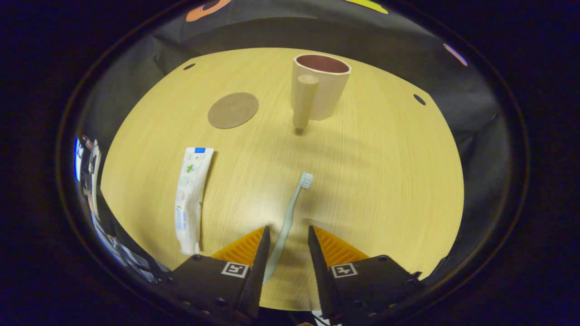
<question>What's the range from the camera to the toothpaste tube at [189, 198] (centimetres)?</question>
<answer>~13.0 centimetres.</answer>
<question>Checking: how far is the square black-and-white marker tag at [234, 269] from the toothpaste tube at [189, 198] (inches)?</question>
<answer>~4.4 inches.</answer>
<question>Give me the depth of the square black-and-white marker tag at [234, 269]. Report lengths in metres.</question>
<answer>~0.059 metres.</answer>
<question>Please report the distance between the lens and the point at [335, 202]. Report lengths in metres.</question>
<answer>~0.163 metres.</answer>
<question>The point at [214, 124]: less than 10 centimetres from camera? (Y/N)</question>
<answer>N.</answer>
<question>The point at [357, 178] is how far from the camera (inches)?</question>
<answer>~6.8 inches.</answer>
